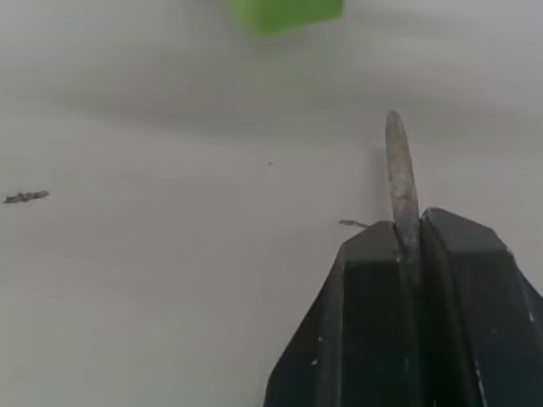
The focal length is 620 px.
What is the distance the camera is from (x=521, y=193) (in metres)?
0.125

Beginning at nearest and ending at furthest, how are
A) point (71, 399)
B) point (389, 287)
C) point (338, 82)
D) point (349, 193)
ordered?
1. point (389, 287)
2. point (71, 399)
3. point (349, 193)
4. point (338, 82)

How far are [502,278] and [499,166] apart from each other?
0.064 m

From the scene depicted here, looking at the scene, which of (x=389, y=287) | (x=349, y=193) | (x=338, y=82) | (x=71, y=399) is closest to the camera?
(x=389, y=287)

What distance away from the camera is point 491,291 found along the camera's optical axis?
0.231 feet

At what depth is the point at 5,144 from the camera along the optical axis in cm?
13.3

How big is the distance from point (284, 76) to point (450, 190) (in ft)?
0.170

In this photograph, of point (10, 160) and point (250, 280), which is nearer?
point (250, 280)

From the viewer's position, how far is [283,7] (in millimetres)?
132

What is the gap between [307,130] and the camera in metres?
0.138

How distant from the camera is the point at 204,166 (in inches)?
5.08

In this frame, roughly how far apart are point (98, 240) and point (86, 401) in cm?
3.1

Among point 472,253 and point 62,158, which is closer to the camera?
point 472,253

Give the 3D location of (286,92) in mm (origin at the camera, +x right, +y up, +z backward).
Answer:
(4, 27, -148)

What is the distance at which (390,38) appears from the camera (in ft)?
0.546

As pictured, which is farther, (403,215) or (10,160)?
(10,160)

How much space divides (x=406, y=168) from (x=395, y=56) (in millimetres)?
53

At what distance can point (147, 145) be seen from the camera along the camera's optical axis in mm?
133

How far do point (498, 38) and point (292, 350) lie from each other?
0.132 meters

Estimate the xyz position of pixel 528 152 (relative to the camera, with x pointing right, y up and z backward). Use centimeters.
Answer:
(5.8, 1.2, -13.4)

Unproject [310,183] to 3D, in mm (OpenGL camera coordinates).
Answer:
(8, 4, -126)

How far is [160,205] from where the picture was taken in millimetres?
121

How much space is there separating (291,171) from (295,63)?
0.040 meters
